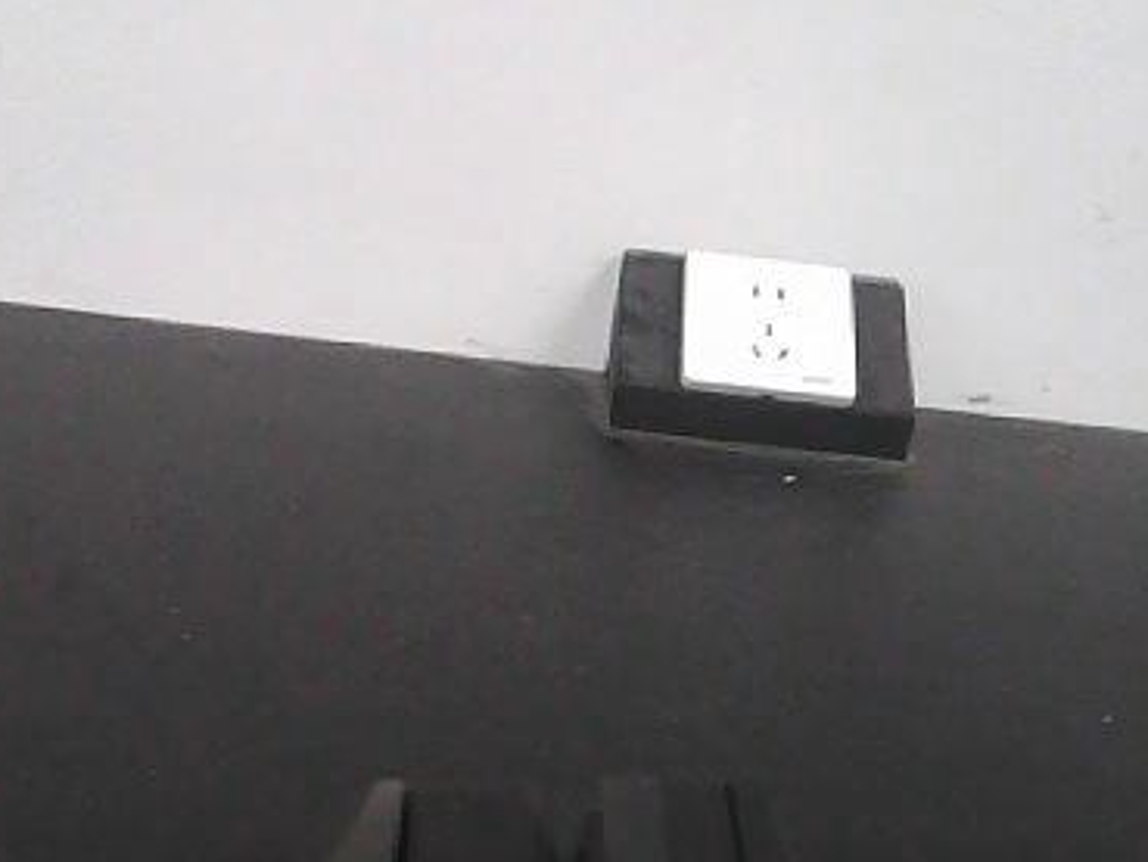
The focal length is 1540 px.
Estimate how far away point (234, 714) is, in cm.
45.8
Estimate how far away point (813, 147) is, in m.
0.772
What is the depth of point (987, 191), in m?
0.781
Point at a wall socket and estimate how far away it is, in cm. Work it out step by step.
Pixel: (766, 325)
Endpoints: (681, 318), (854, 338)
Size in the image = sqrt((854 - 681)**2 + (338 - 318)**2) = 174 px
Real size ~ 8.6 cm
Distance = focal length * real size / size in the image = 1540 * 8.6 / 174 = 76.1 cm
